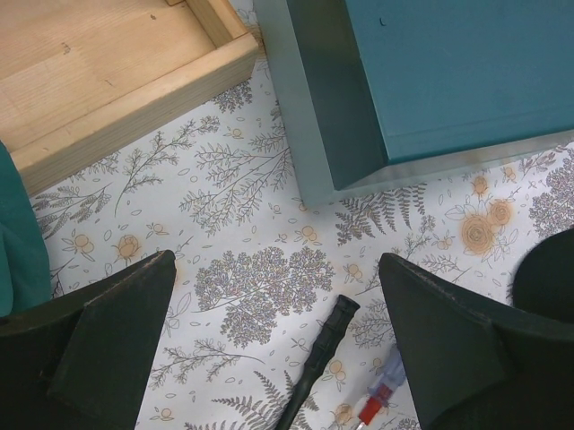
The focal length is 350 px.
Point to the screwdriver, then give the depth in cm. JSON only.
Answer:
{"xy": [381, 399], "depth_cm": 31.2}

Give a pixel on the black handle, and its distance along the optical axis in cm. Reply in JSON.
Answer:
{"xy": [320, 357], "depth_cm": 31.9}

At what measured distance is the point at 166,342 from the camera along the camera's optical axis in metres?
0.304

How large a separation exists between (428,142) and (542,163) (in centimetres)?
32.1

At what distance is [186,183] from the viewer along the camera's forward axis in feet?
1.065

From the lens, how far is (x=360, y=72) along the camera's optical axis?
0.197 m

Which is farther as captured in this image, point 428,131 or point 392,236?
point 392,236

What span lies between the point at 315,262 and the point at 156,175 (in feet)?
0.557

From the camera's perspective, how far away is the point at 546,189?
0.414 metres

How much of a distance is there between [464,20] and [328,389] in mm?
313

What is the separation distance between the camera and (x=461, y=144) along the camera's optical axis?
0.660 feet

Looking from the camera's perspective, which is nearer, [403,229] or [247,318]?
[247,318]

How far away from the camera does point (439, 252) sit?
1.222 ft

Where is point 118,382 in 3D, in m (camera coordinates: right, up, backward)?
(-0.046, -0.047, -0.100)

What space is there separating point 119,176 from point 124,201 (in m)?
0.022

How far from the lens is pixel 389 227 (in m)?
0.363

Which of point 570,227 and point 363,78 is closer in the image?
point 363,78

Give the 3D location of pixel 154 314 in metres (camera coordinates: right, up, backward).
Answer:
(-0.046, -0.035, -0.128)

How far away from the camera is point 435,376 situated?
0.099 metres
